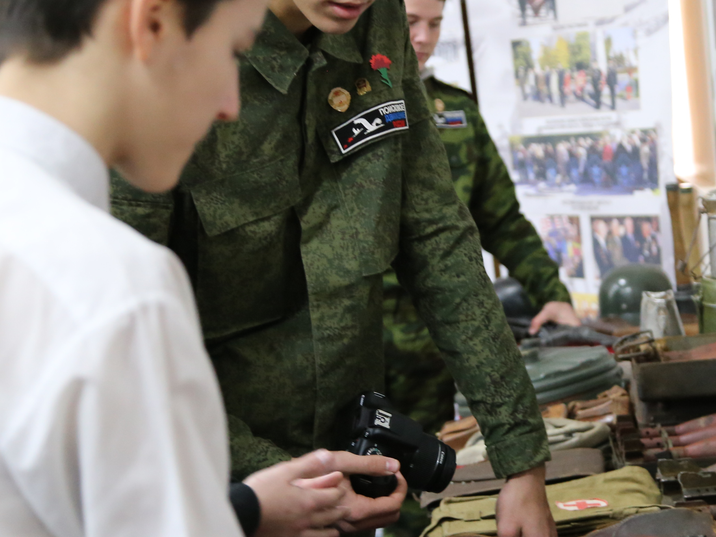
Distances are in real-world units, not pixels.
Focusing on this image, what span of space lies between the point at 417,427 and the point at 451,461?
0.28ft

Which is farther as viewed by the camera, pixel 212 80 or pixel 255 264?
pixel 255 264

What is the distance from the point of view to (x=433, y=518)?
234 centimetres

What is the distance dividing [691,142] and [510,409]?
131 inches

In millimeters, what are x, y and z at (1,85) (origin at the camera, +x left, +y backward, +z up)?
(270, -955, 139)

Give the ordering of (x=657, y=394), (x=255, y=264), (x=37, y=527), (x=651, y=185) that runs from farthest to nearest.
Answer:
(x=651, y=185) > (x=657, y=394) > (x=255, y=264) > (x=37, y=527)

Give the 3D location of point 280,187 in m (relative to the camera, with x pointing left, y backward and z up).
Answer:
(0.12, -1.85, 0.12)

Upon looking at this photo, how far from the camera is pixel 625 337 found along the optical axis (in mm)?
3124

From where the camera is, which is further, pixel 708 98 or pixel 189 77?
pixel 708 98

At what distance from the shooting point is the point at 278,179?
72.8 inches

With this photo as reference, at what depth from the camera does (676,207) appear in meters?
4.08

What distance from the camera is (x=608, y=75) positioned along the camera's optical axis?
4.68 metres

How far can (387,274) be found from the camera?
3.47 m

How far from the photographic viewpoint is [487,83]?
508 centimetres

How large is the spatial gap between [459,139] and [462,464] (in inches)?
50.2

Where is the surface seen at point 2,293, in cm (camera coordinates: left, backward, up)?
(24, -85, -2)

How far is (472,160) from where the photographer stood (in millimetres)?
3729

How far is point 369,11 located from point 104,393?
126 centimetres

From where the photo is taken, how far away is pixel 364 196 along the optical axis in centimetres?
190

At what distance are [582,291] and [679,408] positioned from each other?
2531 mm

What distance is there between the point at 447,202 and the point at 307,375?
38cm

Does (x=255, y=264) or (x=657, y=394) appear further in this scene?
(x=657, y=394)

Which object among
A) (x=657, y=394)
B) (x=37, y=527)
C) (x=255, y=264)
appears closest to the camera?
(x=37, y=527)
